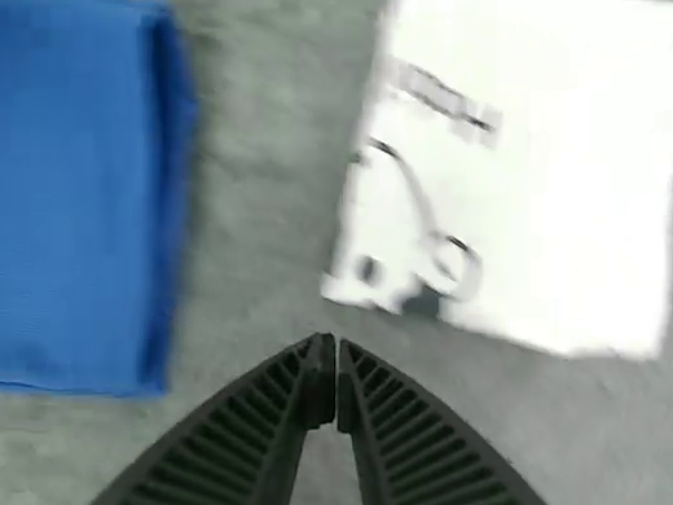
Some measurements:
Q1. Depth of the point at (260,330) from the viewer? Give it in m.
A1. roughly 0.248 m

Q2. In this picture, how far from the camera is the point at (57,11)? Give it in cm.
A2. roughly 21.9 cm

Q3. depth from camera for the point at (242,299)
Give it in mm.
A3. roughly 248 mm

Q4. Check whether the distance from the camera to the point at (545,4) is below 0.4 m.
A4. yes

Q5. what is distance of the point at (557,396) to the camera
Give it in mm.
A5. roughly 266 mm

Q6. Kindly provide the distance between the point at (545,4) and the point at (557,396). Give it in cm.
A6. roughly 18.0 cm

